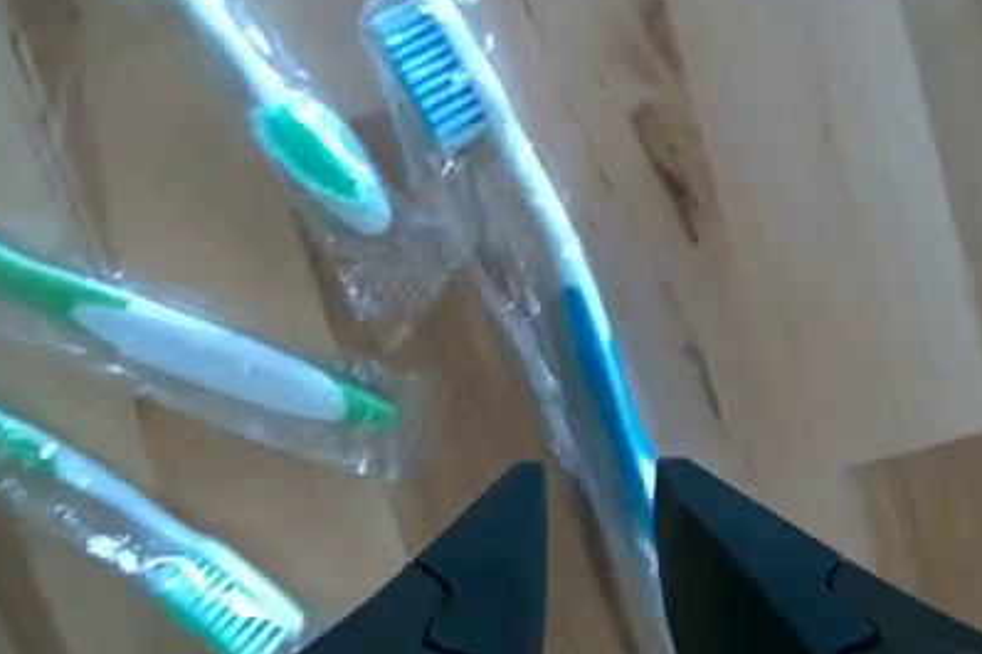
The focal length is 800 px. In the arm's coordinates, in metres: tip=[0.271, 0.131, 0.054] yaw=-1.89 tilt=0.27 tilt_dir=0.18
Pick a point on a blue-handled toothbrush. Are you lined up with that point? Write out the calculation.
Blue-handled toothbrush: pixel (595, 359)
Where the gripper would land: (626, 410)
Offset right in the image ≈ -0.005 m
Offset up in the image ≈ 0.010 m
Image right, in the arm's axes = (cos(yaw), sin(yaw)) = (cos(-1.89), sin(-1.89)) = (-0.314, -0.949)
Image up, in the arm's axes = (-sin(yaw), cos(yaw)) = (0.949, -0.314)
Move = offset right × image right + offset up × image up = -0.005 × (-0.314, -0.949) + 0.010 × (0.949, -0.314) = (0.011, 0.002) m
Target = tip + move = (0.271, 0.131) + (0.011, 0.002) = (0.282, 0.133) m
Distance to move = √(0.011² + 0.002²) = 0.011 m
Lined up (within 0.02 m)? 0.011 < 0.02, so yes
